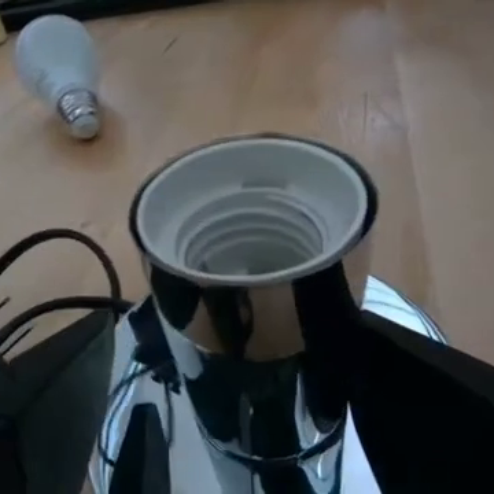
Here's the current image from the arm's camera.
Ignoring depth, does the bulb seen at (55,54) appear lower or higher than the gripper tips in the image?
Higher.

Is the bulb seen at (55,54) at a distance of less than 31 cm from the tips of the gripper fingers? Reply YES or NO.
YES.

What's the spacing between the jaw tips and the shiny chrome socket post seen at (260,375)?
24 mm.

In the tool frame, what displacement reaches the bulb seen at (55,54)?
97 mm to the left, 77 mm up, 215 mm forward.

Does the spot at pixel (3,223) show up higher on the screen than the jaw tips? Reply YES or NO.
YES.

